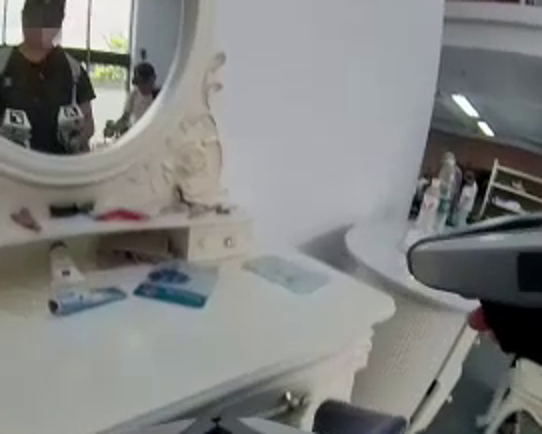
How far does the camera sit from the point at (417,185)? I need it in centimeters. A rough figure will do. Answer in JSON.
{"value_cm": 173}

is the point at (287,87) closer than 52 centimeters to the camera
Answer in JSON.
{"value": false}

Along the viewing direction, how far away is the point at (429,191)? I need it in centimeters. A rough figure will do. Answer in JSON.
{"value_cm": 130}

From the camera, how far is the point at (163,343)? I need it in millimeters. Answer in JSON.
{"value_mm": 325}

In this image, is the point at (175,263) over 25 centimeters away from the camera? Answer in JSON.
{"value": true}

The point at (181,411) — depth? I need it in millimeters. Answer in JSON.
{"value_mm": 245}

